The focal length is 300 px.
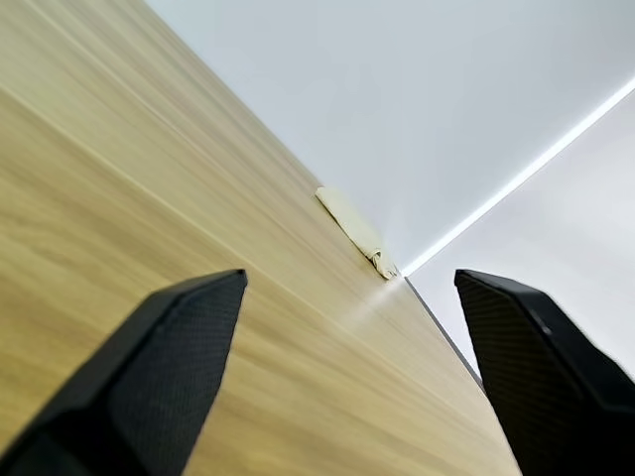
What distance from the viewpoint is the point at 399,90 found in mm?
662

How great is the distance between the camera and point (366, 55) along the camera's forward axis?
60.5cm

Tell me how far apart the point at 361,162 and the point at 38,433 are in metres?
0.75

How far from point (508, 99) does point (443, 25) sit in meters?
0.27

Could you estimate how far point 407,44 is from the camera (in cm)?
61.3

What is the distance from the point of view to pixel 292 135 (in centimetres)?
65.4

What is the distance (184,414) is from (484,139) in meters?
0.92

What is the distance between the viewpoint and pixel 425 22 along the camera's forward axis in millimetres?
600

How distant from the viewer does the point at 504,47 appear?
2.198 feet

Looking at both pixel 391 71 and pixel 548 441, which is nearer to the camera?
pixel 548 441

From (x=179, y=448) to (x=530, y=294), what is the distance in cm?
8.5

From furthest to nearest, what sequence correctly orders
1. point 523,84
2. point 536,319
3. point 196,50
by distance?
point 523,84
point 196,50
point 536,319

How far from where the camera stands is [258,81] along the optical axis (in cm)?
58.5

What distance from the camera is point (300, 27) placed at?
55.0 centimetres

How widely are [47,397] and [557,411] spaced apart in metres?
0.13

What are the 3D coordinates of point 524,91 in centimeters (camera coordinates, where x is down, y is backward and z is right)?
(-40.4, -74.6, 50.5)

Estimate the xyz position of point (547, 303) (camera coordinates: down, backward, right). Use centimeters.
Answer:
(1.1, -6.5, 4.9)

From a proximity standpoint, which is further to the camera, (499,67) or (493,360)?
(499,67)

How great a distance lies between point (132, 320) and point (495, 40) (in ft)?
2.87

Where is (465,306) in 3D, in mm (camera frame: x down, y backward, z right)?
(16, -92, 44)

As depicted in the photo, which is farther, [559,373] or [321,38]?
[321,38]

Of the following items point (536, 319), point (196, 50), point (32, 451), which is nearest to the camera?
point (32, 451)

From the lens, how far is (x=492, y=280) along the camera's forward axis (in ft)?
0.26
